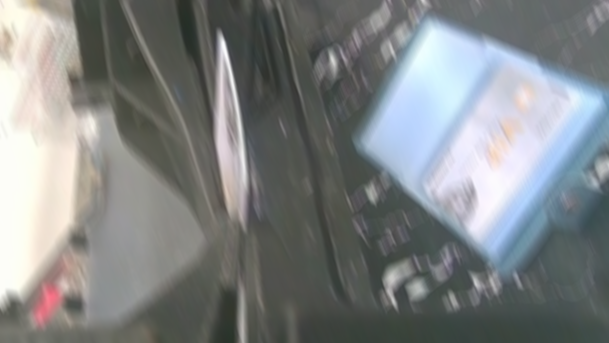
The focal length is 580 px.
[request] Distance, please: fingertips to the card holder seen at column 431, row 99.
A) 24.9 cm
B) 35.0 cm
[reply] A) 24.9 cm
